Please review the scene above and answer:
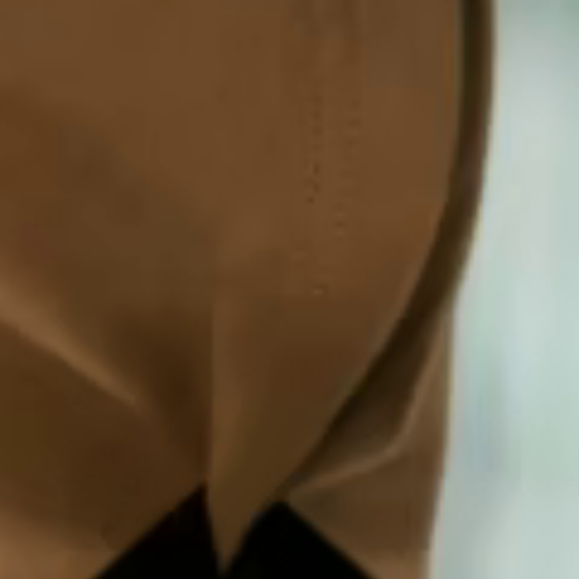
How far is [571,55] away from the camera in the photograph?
16.4 centimetres

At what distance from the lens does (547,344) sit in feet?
0.62

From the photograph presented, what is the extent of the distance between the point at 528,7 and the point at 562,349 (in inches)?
2.30

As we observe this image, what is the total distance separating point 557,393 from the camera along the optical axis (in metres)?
0.19

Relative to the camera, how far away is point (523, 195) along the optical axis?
6.96 inches

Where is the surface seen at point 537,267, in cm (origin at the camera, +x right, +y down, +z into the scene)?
(4.0, -0.4, 18.3)

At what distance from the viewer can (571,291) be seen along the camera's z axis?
183 mm

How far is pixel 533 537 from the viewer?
210mm

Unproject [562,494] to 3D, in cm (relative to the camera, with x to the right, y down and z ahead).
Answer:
(4.9, 3.7, 20.3)

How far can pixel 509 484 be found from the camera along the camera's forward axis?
0.21 meters

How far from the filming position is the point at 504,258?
0.602 ft

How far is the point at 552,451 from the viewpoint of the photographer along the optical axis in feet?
0.65

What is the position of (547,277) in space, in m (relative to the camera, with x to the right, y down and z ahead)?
(0.042, -0.002, 0.183)
